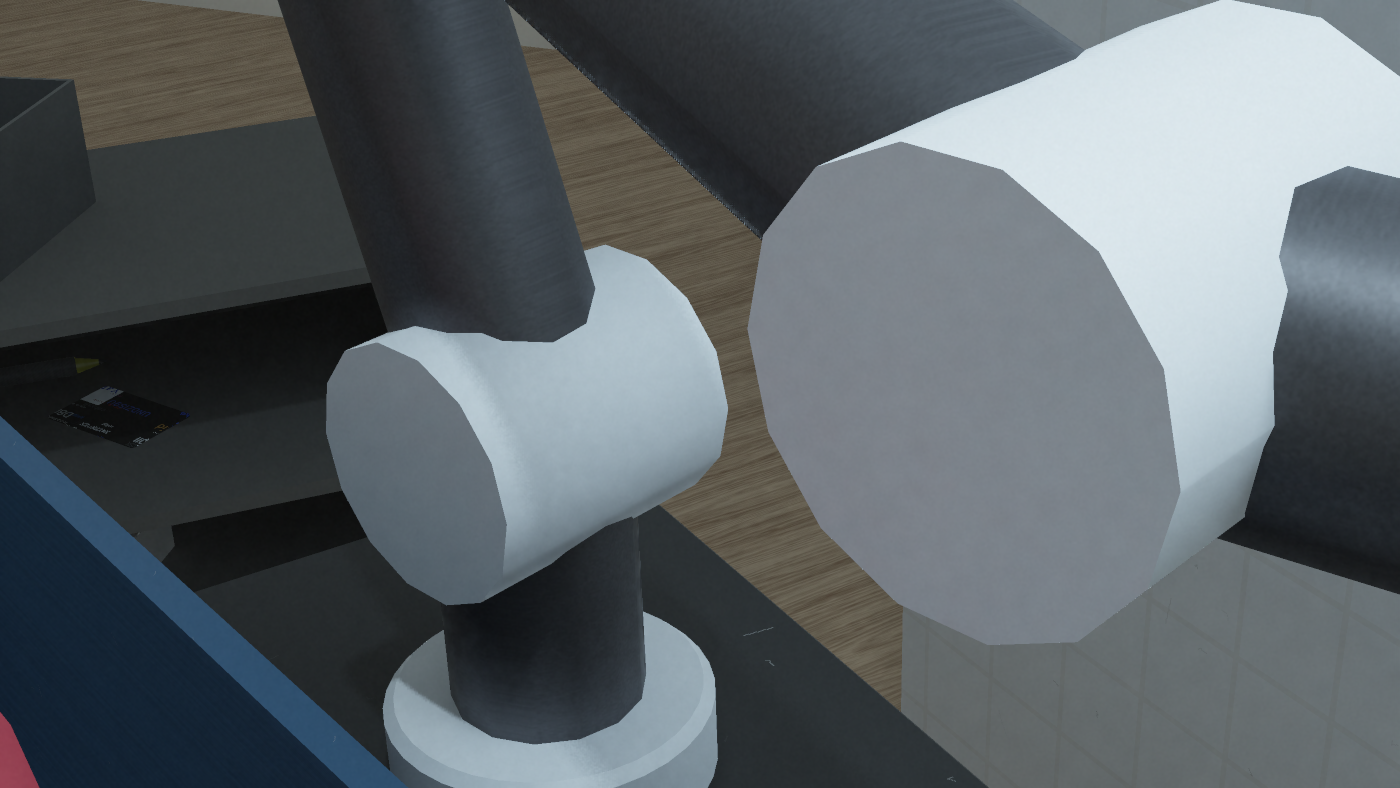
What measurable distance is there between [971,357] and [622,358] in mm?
315

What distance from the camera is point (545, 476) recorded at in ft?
1.999

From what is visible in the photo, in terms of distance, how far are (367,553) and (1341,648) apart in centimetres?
39.3

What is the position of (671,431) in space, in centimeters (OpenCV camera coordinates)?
(-0.9, 1.2, 64.4)

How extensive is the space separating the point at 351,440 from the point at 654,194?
8.686ft

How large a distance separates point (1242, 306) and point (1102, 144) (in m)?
0.033

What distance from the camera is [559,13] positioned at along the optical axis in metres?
0.441

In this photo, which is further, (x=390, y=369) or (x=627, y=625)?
(x=627, y=625)

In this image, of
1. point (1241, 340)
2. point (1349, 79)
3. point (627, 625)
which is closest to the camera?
point (1241, 340)

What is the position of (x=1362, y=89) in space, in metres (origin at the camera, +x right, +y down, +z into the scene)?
(0.115, -0.053, 0.353)

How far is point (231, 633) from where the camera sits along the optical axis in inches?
19.71

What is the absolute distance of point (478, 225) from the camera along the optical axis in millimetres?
611

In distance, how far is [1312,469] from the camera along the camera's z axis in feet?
1.054

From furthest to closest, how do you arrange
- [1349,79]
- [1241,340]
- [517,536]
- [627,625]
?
1. [627,625]
2. [517,536]
3. [1349,79]
4. [1241,340]

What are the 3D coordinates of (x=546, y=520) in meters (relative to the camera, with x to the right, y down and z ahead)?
(-0.046, 0.038, 0.615)

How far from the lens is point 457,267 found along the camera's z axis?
0.613 m

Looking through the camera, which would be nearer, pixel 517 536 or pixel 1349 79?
pixel 1349 79

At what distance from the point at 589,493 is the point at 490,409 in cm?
4.5

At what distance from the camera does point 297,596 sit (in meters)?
0.825

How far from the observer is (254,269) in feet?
4.178

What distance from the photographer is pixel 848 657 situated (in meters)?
2.130

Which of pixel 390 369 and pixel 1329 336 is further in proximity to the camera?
pixel 390 369

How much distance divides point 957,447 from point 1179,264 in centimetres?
4.9
